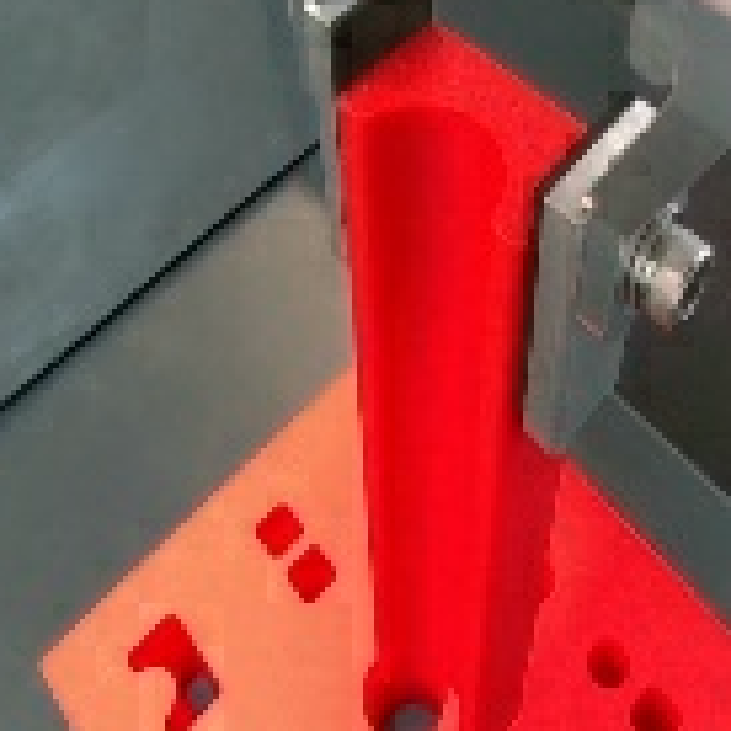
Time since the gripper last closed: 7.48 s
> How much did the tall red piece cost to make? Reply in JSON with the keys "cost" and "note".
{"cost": null, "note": "The photo can't show what it cost."}
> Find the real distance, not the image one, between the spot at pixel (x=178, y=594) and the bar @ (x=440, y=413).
approximately 0.25m
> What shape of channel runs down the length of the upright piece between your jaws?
A rounded, concave groove
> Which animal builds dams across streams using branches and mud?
Beavers build dams from branches and mud.
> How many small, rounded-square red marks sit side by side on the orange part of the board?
Two
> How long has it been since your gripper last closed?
7.48 s
